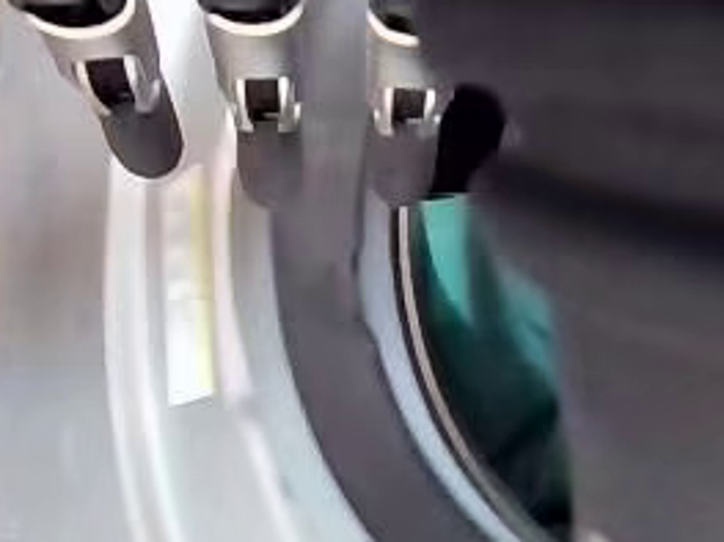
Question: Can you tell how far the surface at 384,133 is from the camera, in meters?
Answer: Its depth is about 0.156 m.

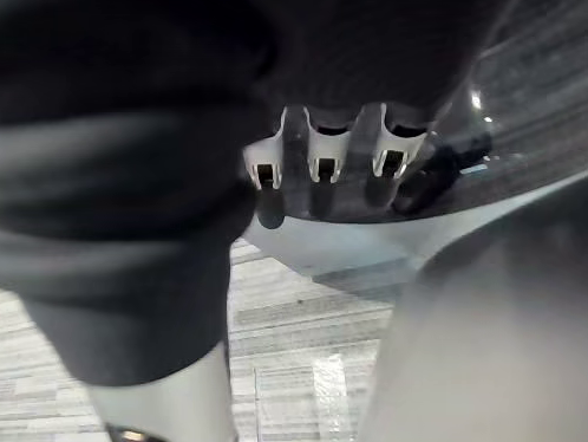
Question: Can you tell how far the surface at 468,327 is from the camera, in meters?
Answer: Its depth is about 0.153 m.

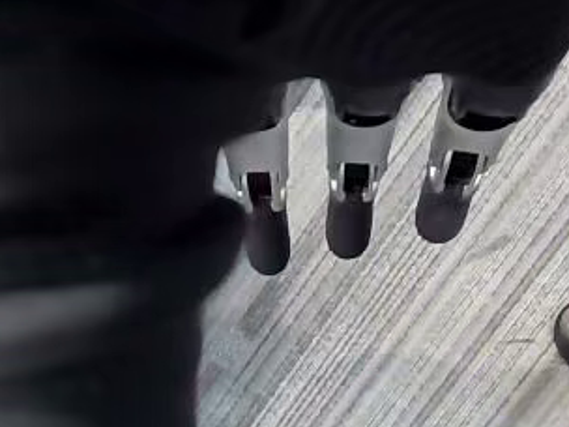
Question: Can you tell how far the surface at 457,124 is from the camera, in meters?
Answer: Its depth is about 0.118 m.

